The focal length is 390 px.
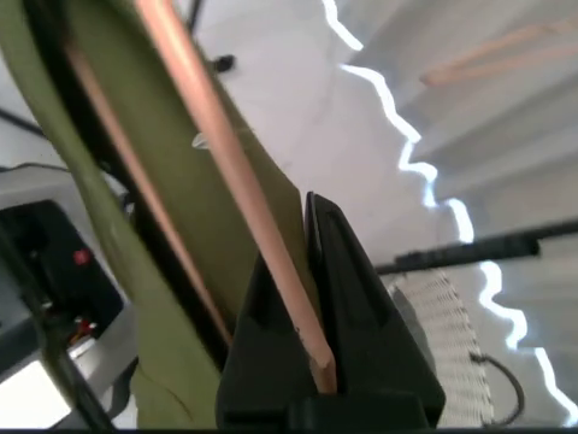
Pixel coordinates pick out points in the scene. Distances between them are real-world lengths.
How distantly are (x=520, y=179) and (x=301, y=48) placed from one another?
32.90 inches

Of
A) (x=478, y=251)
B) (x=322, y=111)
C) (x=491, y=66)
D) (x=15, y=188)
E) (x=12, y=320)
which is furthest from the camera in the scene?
(x=322, y=111)

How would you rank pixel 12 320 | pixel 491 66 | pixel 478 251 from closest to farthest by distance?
pixel 12 320, pixel 478 251, pixel 491 66

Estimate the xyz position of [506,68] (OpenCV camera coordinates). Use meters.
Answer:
(0.593, -0.407, 1.079)

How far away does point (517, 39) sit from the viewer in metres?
1.02

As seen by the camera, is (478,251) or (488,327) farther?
(488,327)

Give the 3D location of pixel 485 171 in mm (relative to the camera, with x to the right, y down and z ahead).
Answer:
(623, -145, 1257)

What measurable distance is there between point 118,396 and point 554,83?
123.8cm

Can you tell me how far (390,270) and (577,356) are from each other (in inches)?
38.12

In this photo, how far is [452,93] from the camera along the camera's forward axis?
125.7 cm

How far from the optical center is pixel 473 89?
1.19 meters

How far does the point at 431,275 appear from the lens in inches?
34.54

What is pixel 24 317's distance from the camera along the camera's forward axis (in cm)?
30.4

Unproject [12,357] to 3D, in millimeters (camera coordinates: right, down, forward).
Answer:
(-221, 112, 296)

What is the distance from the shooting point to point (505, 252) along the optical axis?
56.8 centimetres

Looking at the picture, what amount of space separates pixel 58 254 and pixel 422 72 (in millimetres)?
1194

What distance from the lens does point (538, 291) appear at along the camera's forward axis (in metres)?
1.32

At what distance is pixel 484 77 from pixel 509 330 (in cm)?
91.2

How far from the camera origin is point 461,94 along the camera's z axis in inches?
48.65

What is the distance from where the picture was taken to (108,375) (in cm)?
71.6

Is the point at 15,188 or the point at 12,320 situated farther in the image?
the point at 15,188

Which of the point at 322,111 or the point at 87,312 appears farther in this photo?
the point at 322,111

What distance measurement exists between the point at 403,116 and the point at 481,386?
3.129 ft
